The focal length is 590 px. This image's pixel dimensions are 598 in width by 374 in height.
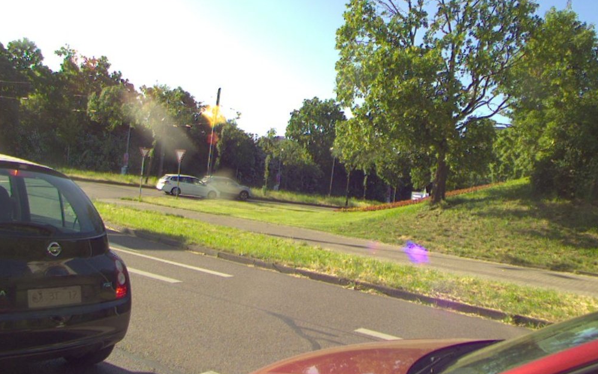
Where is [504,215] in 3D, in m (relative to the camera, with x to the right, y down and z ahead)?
(7.23, 0.98, 20.98)

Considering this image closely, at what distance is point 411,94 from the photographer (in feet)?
64.4

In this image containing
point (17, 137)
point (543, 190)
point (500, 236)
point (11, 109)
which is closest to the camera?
point (500, 236)

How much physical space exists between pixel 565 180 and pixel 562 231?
2.99m

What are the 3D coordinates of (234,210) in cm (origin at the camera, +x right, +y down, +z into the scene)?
(-353, 125, 3244)

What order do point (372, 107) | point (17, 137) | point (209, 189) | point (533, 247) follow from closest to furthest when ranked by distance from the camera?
point (533, 247) < point (372, 107) < point (209, 189) < point (17, 137)

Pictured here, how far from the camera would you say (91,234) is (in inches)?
170

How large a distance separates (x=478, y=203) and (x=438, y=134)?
347 cm

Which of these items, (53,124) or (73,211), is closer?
(73,211)

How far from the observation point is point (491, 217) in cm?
2105

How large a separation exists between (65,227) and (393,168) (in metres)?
38.9

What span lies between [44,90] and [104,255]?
74.6 metres

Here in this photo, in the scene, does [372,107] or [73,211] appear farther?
[372,107]

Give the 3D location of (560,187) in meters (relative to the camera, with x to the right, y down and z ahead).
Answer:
(9.38, 0.03, 21.46)

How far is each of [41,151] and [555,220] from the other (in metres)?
63.9

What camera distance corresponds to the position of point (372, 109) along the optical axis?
817 inches

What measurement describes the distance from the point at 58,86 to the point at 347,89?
62120 mm

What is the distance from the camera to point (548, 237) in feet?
60.6

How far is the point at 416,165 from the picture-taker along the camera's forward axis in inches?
1644

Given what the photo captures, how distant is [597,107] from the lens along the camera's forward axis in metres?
21.0

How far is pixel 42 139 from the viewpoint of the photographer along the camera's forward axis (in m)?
72.1

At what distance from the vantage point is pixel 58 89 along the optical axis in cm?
7672

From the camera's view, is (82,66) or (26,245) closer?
(26,245)
